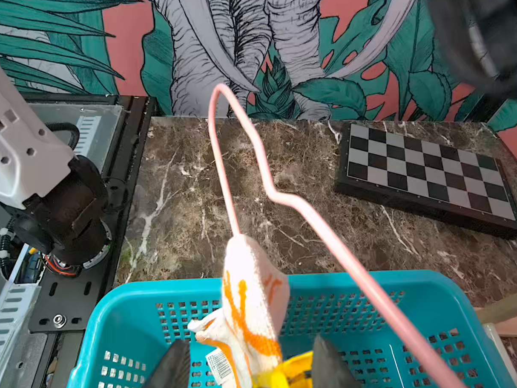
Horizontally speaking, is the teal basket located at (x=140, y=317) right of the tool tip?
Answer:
no
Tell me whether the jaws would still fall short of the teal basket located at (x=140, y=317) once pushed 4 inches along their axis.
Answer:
yes
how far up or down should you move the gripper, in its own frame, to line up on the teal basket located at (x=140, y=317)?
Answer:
5.5 inches down
